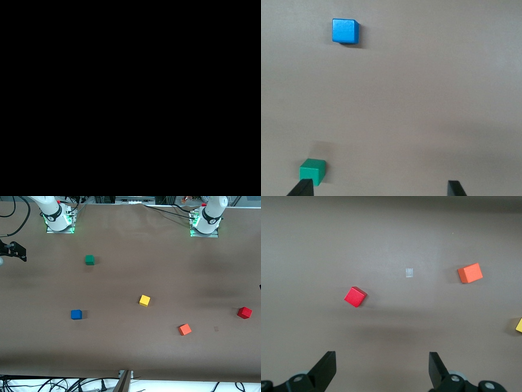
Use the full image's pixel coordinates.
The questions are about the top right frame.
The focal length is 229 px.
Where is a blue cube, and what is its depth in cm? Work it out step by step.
Pixel: (345, 31)
Edge pixels: (344, 43), (346, 19)
Apparent size = √((346 − 344)² + (43 − 19)²) = 24 px
True size ≈ 5.1 cm
Distance from the camera = focal length × true size ÷ apparent size = 229 × 5.1 ÷ 24 = 48.7 cm
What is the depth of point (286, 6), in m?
0.536
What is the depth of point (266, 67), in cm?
56.5
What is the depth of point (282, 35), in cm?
54.9
